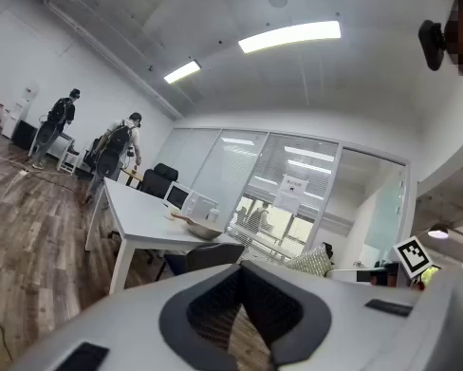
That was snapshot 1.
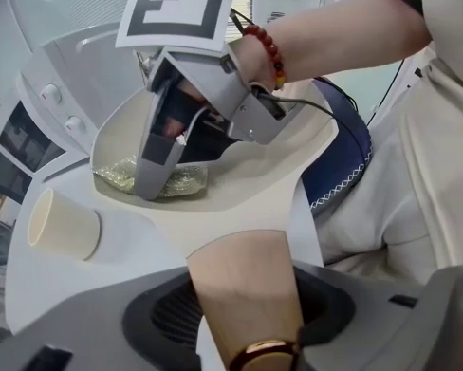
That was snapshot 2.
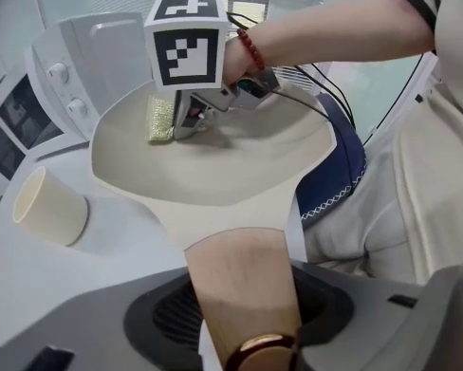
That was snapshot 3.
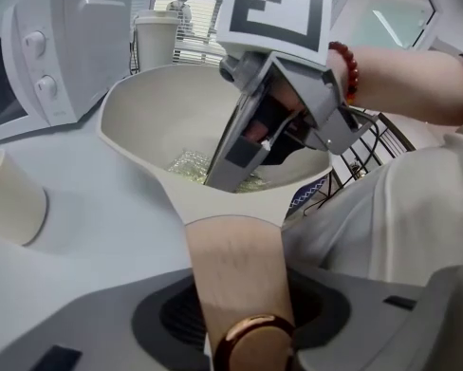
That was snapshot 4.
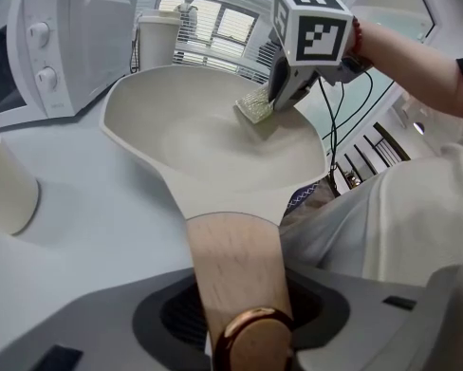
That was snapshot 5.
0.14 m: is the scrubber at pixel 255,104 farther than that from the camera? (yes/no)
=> yes
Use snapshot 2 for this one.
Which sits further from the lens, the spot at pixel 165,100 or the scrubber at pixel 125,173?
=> the scrubber at pixel 125,173
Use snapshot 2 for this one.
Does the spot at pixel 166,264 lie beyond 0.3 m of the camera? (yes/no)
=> no
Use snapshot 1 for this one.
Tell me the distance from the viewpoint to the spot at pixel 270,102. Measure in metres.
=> 2.45 m
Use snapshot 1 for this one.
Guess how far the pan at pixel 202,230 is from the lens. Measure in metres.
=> 0.85 m
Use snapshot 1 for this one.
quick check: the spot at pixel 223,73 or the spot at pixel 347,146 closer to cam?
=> the spot at pixel 347,146
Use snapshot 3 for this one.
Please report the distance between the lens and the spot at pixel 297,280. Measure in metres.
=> 0.07 m
